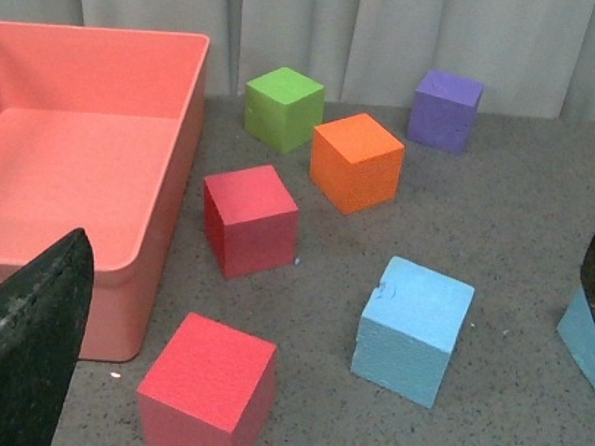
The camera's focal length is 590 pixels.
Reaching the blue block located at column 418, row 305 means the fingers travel 8 cm right, 21 cm down and 19 cm forward.
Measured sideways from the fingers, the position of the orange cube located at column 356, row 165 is 6 cm right.
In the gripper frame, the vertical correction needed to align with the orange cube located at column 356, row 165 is 20 cm down.
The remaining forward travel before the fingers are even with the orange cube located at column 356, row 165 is 35 cm.
